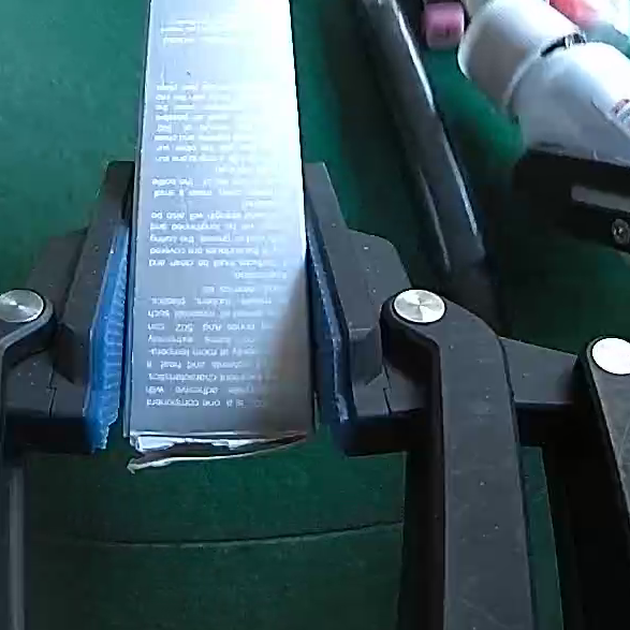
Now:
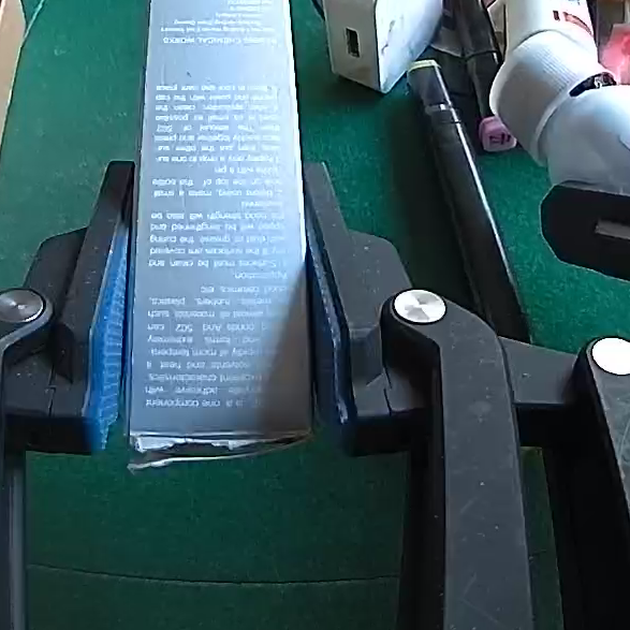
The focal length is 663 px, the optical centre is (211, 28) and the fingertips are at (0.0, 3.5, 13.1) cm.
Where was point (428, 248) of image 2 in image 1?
[372, 157]
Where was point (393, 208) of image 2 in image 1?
[331, 112]
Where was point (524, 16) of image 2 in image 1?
out of view
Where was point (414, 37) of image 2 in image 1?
out of view
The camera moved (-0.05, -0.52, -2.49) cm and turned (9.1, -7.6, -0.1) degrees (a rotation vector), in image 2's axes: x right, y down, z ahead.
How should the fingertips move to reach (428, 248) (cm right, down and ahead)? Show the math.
In image 1: (372, 157)
Lens distortion: too large to triangulate
Depth ≈ 18.4 cm
Right of the camera ≈ 6.6 cm
Down from the camera ≈ 6.6 cm
From the fingertips = (right, down, depth) - fingertips = (6.6, 6.6, 18.4) - (0.0, 3.5, 13.1) = (6.6, 3.1, 5.3) cm
Between the fingers? no
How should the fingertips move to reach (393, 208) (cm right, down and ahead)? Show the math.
In image 1: (331, 112)
Lens distortion: too large to triangulate
Depth ≈ 19.9 cm
Right of the camera ≈ 5.8 cm
Down from the camera ≈ 5.7 cm
From the fingertips = (right, down, depth) - fingertips = (5.8, 5.7, 19.9) - (0.0, 3.5, 13.1) = (5.8, 2.2, 6.8) cm
Between the fingers? no
